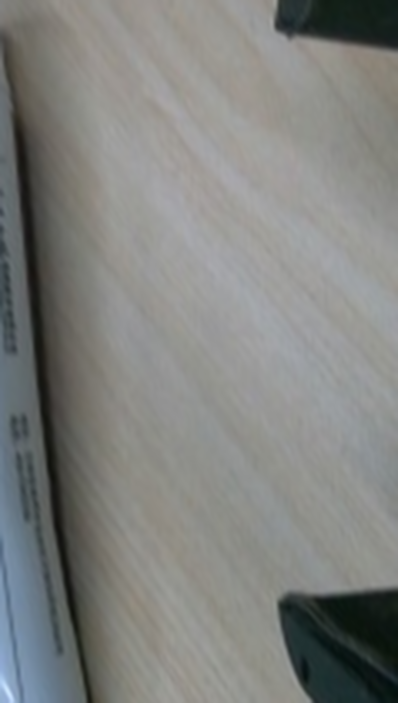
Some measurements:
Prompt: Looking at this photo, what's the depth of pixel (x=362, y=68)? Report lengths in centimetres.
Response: Pixel (x=362, y=68) sits about 11.7 cm away.

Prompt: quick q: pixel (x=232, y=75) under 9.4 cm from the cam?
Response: no

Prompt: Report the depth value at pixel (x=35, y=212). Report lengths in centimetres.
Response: About 15.7 cm from the camera.

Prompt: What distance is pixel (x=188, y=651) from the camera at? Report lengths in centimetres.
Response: 13.6 cm from the camera.

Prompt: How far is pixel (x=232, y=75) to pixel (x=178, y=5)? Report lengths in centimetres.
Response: My estimate is 1.9 cm.

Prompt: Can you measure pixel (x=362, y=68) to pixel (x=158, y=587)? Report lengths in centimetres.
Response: Somewhere around 10.0 cm.

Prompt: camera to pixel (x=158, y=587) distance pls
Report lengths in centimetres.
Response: Approximately 14.0 cm.

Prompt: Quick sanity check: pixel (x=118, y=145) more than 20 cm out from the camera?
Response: no

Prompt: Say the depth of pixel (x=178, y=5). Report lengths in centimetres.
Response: The depth is 13.6 cm.

